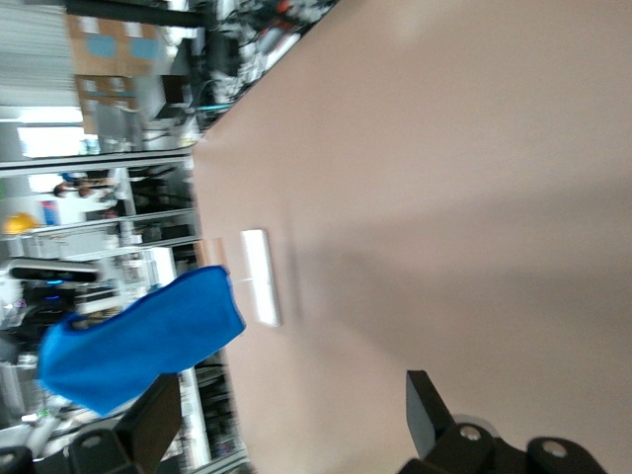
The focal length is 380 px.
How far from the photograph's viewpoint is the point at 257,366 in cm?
109.3

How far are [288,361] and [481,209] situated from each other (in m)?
0.638

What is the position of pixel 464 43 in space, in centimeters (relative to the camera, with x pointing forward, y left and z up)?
(39.4, -15.2, 20.2)

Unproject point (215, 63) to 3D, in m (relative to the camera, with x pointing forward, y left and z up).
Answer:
(0.912, 0.247, 0.420)

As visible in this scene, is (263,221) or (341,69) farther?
(263,221)

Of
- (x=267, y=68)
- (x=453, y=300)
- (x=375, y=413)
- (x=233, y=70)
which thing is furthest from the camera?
(x=233, y=70)

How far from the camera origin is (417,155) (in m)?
0.471

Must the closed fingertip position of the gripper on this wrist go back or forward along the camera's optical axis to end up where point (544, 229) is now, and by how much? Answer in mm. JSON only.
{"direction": "forward", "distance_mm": 188}

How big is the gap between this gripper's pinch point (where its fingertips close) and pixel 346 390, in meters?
0.585

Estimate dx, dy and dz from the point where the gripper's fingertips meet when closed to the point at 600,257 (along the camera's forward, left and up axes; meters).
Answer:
(0.150, -0.245, 0.044)

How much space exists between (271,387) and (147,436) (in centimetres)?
96.7

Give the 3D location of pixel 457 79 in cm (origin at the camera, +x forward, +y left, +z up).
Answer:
(40.7, -14.9, 17.1)

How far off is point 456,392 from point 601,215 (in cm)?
27.3

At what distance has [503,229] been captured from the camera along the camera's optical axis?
1.275 feet

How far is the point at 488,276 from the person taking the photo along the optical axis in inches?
16.20

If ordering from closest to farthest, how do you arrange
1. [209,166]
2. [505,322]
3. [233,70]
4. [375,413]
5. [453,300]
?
[505,322] < [453,300] < [375,413] < [233,70] < [209,166]

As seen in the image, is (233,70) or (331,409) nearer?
(331,409)

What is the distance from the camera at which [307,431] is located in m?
0.872

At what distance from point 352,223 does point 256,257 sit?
39.1 centimetres

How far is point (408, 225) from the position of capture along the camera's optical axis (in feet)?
1.649

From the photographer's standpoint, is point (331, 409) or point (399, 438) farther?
point (331, 409)

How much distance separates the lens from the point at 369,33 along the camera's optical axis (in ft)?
1.670

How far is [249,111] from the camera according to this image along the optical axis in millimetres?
882

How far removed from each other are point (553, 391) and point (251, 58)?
29.44 inches

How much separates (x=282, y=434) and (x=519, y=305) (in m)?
0.819

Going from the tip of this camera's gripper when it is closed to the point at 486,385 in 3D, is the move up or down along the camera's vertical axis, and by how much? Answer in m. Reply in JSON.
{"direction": "down", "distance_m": 0.108}

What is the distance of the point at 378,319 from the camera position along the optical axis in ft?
1.926
